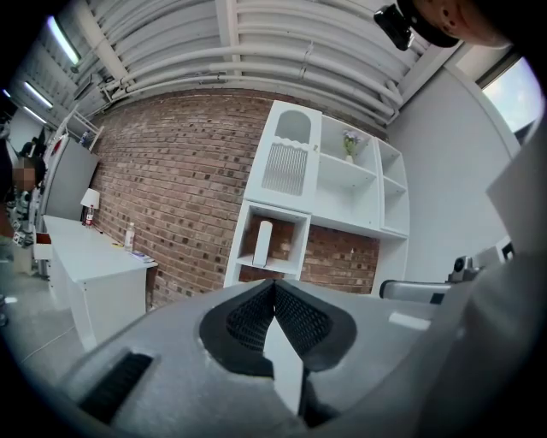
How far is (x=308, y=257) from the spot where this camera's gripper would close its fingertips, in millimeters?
771

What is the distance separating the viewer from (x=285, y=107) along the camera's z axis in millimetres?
615

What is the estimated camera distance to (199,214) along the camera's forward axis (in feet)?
2.614

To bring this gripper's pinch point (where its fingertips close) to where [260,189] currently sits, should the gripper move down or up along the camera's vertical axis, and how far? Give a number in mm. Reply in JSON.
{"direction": "up", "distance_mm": 168}

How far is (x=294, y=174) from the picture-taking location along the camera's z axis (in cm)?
55.9

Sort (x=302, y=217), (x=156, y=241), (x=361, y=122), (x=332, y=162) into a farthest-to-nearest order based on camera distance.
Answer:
1. (x=361, y=122)
2. (x=156, y=241)
3. (x=332, y=162)
4. (x=302, y=217)

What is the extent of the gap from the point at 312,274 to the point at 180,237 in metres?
0.925

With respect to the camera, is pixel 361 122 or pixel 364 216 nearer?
pixel 364 216

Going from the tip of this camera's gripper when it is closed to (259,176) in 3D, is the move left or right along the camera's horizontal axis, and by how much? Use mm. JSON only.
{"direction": "left", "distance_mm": 70}

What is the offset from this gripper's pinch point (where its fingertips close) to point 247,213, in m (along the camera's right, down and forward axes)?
(-0.117, -0.068, 0.414)

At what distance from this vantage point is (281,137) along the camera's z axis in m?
0.592

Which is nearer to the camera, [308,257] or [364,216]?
[364,216]

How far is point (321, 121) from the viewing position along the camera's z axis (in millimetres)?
679

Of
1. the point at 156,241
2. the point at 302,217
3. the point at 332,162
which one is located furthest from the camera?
the point at 156,241

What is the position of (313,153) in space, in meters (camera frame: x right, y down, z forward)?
(0.192, -0.311, 0.579)

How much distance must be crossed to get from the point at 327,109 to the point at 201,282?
6.349 feet

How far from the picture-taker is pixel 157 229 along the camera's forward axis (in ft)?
2.470

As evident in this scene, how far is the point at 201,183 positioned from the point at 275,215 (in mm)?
600

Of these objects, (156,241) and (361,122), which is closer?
(156,241)

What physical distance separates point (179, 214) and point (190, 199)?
126 mm

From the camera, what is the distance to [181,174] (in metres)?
0.826

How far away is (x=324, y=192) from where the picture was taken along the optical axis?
2.717 feet

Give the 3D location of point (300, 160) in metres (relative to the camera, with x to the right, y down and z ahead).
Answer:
(0.125, -0.268, 0.574)

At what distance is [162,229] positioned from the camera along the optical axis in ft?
2.484

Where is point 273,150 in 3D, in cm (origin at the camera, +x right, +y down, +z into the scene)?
(-0.4, -31.7, 57.0)

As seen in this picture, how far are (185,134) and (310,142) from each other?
105.8cm

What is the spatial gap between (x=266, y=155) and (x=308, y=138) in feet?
0.840
